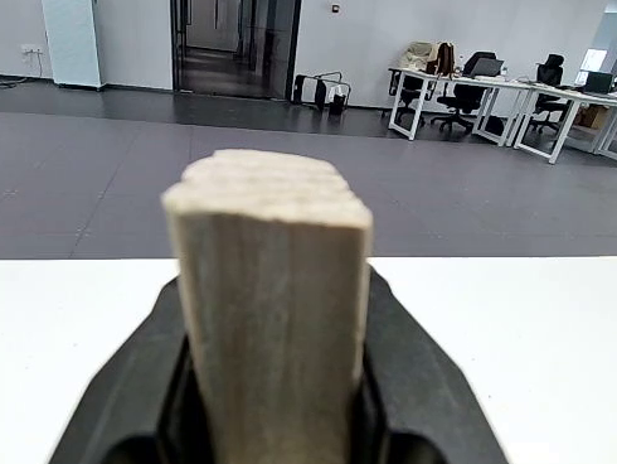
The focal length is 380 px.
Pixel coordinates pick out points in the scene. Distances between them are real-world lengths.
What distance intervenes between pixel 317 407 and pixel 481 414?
0.024m

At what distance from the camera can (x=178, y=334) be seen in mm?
62

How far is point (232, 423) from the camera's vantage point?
5.8 cm

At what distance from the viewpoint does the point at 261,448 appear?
0.060m

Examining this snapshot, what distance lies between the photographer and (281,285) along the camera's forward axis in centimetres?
5.3

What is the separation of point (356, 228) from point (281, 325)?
18 millimetres

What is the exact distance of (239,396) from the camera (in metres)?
0.057

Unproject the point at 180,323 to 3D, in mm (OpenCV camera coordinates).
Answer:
(-22, 16, 64)

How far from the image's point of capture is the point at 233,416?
0.058 m

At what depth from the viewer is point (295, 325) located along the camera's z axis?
5.4cm

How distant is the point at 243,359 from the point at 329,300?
0.016m

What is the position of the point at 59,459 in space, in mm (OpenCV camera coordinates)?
(-33, 31, 49)

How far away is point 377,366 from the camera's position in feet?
0.188

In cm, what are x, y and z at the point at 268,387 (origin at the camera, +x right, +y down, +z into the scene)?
(-0.6, 2.4, 5.6)

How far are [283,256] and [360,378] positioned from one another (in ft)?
0.074

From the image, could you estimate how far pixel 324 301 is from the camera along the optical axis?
0.177 ft
